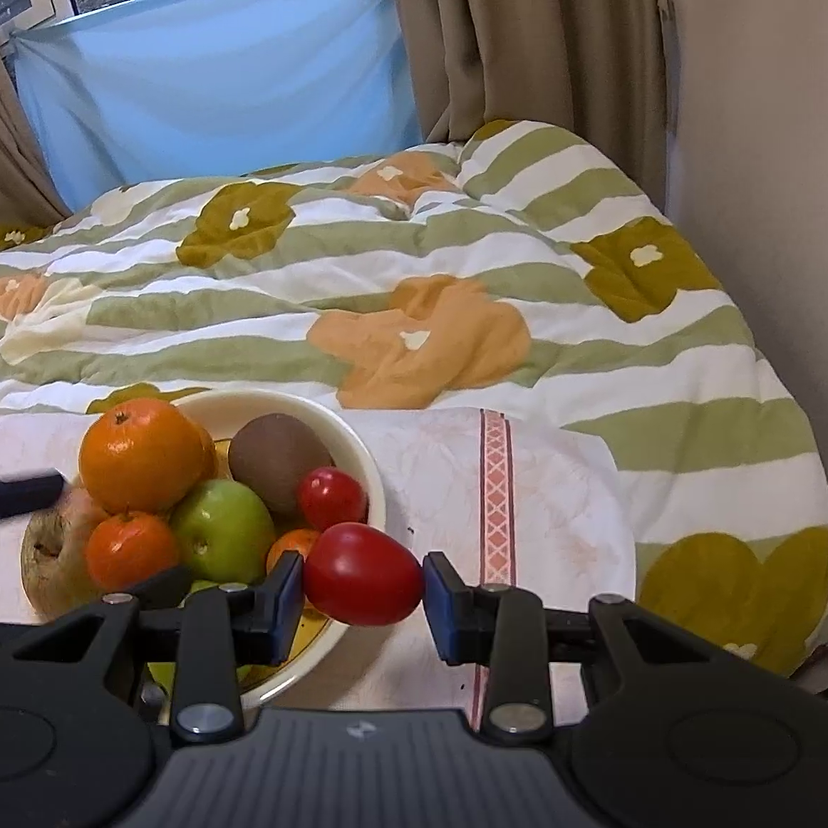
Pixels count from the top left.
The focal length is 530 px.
> Starting your eye at the red tomato at x=360, y=577 in the image and moving it to the large orange at x=143, y=454, does your gaze move right or left?
left
> Pulled directly away from the camera, would the large orange at x=143, y=454 lead the way ahead of the red tomato at x=360, y=577?
yes
> Which half of the photo should I crop off to keep the large orange at x=143, y=454, right or left?
right
> Someone says the large orange at x=143, y=454 is nearer to the camera than the red tomato at x=360, y=577. Are they right?
no
